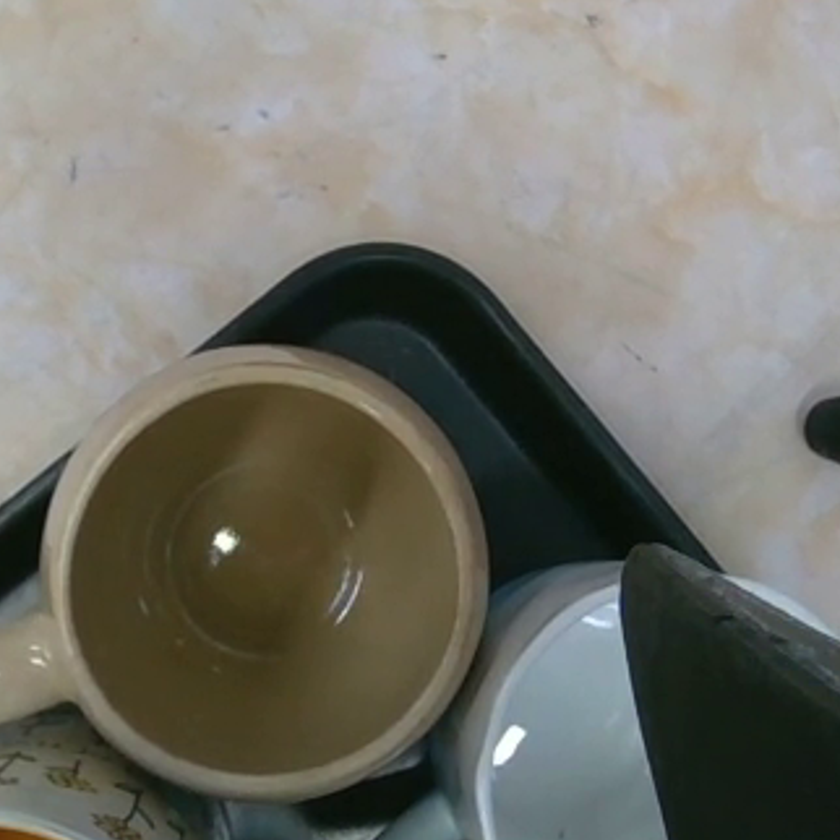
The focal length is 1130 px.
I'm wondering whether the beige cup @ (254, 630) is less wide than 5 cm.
no

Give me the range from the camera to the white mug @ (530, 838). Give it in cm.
23.3

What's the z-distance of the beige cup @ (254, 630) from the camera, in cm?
30.2

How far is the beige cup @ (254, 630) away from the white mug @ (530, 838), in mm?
97

